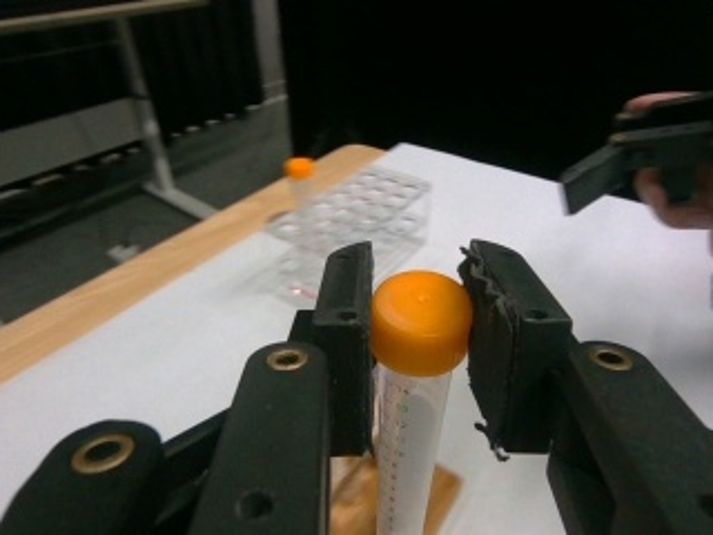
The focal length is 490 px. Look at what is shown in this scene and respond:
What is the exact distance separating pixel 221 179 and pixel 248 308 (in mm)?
1759

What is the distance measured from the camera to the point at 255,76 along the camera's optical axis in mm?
2674

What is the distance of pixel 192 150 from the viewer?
7.686 feet

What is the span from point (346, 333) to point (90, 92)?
7.448 feet

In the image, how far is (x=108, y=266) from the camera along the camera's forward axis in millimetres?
1586

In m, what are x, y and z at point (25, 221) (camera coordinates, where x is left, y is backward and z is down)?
(1.211, -1.809, -0.167)

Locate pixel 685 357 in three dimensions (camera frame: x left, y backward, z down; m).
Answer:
(-0.264, -0.375, 0.072)

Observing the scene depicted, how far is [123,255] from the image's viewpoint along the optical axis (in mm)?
1623

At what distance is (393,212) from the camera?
0.440 m

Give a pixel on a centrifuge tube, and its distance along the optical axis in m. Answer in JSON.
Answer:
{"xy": [408, 440], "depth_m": 0.131}

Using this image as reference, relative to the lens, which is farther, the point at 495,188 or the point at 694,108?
the point at 495,188

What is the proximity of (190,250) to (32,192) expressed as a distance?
1857mm

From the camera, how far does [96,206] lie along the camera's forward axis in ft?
6.258

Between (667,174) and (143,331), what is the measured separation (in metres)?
0.405

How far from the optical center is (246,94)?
267.5cm

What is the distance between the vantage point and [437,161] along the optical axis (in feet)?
2.255

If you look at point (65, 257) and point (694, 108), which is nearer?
point (694, 108)

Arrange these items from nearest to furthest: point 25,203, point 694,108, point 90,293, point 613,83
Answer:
point 694,108, point 90,293, point 613,83, point 25,203
